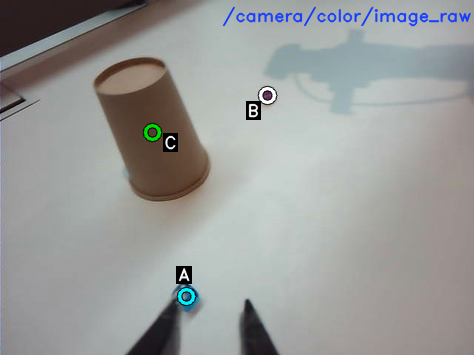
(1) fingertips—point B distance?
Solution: 285 mm.
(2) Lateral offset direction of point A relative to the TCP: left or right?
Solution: Left.
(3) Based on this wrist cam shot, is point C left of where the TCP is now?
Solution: Yes.
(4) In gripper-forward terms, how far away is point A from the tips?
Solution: 76 mm.
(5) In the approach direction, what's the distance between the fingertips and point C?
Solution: 157 mm.
